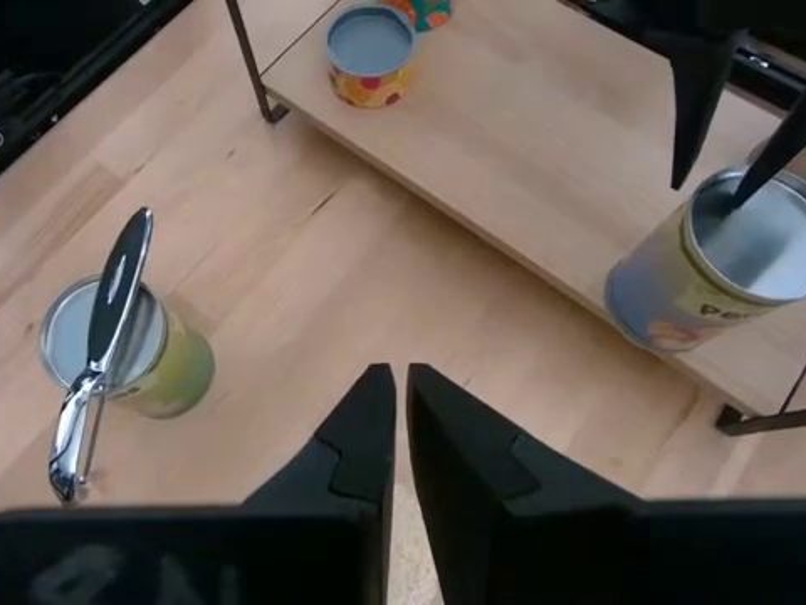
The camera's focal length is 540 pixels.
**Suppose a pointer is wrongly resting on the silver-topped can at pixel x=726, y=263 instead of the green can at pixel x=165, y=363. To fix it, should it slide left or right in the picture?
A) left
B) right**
A

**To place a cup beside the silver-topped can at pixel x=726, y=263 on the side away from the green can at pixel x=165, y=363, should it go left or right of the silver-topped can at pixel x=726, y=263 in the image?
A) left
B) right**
B

